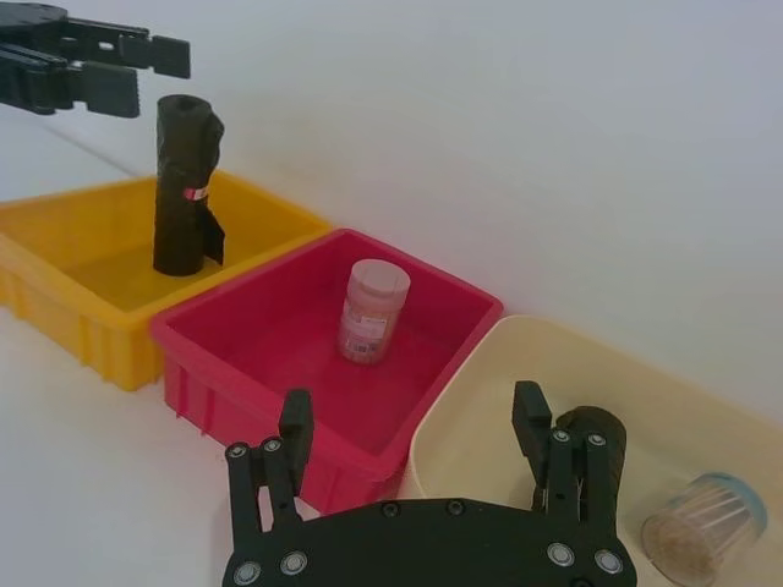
true width of the pink jar ... 1.8 in
the pink jar max extent ... 3.5 in
